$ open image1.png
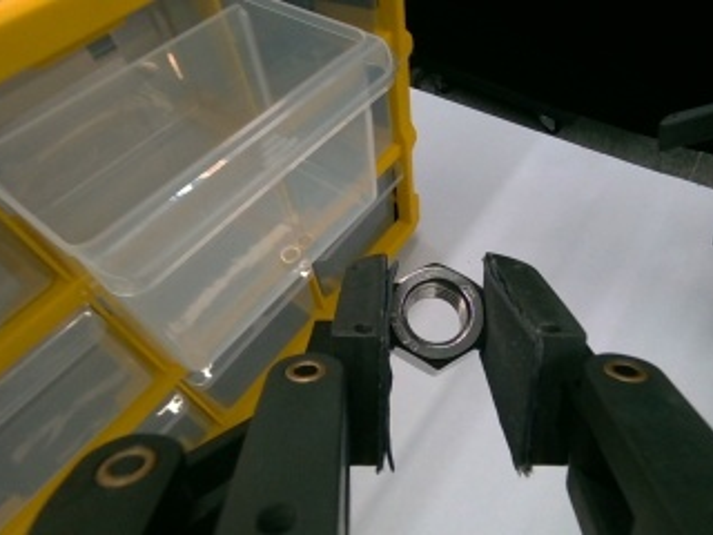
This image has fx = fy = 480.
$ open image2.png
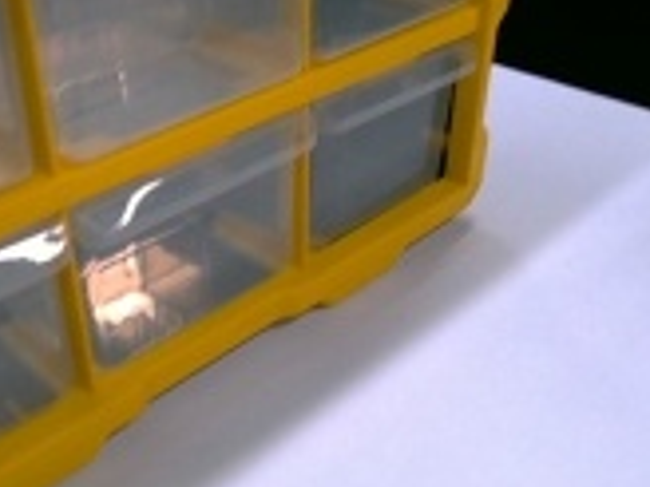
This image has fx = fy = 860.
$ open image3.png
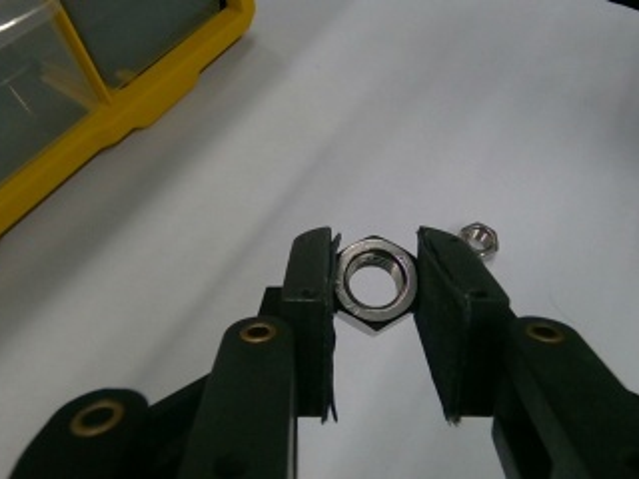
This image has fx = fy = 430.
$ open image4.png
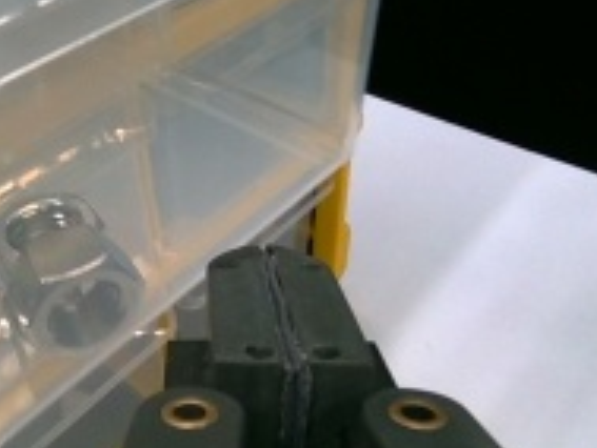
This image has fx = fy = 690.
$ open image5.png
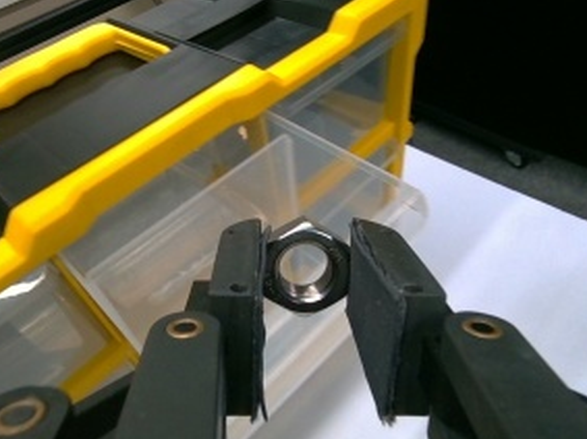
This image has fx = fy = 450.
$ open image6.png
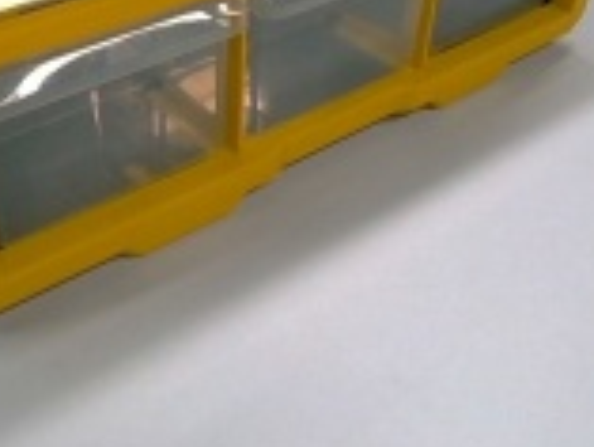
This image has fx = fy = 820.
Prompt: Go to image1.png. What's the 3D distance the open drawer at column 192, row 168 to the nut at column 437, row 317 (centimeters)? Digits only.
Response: 32.4

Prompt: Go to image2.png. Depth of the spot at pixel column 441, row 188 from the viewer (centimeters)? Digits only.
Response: 47.3

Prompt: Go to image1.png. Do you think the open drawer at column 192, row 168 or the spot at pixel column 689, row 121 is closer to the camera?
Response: open drawer at column 192, row 168

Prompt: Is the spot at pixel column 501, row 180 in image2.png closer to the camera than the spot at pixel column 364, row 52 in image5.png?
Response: no

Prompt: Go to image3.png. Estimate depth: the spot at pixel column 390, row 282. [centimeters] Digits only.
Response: 23.4

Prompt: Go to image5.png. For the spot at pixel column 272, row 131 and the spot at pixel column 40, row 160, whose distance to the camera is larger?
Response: spot at pixel column 272, row 131

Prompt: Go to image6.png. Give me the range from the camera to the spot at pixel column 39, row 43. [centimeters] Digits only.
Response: 25.3

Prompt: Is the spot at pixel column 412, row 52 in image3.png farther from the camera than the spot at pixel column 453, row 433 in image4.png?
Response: yes

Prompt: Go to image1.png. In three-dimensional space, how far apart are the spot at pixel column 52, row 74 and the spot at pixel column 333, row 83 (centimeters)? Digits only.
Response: 10.7

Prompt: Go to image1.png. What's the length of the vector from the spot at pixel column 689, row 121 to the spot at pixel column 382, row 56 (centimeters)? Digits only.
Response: 25.7

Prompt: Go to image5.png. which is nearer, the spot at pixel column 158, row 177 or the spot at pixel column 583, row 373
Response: spot at pixel column 158, row 177

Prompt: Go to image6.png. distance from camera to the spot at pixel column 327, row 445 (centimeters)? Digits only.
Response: 28.5

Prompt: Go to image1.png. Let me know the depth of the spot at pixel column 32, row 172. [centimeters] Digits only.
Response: 17.9

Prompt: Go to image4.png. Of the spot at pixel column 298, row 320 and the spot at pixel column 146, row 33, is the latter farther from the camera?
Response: yes

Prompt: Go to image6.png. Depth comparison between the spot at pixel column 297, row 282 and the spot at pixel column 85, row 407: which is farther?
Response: spot at pixel column 297, row 282

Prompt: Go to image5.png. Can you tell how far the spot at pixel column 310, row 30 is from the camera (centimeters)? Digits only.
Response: 25.6

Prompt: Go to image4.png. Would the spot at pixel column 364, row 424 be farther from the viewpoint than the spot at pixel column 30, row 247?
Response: no

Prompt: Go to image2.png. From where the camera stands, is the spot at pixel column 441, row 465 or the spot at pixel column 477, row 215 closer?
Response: spot at pixel column 441, row 465

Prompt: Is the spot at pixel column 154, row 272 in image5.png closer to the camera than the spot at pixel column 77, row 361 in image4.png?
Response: yes

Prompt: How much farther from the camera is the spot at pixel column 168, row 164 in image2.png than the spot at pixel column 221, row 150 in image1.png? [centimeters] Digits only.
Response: 17.4

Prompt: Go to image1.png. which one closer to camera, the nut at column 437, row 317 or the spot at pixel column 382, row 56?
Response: spot at pixel column 382, row 56

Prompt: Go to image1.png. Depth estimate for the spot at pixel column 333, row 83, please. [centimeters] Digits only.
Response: 15.1

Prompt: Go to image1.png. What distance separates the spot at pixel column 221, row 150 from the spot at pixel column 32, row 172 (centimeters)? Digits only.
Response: 9.3

